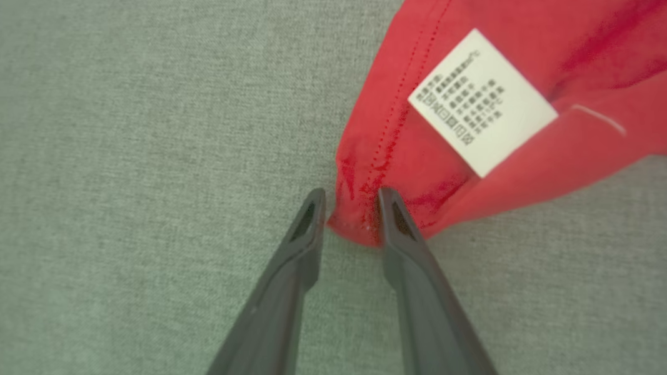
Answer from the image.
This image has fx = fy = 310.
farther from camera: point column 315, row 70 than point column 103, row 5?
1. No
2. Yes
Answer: 1. No
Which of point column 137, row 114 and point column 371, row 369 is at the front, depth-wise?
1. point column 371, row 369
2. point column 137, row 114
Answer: 1. point column 371, row 369
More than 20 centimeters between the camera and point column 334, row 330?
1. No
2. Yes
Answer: 1. No
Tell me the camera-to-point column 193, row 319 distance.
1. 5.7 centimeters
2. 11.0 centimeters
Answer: 2. 11.0 centimeters
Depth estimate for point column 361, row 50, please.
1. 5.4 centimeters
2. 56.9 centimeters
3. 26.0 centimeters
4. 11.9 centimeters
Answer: 4. 11.9 centimeters
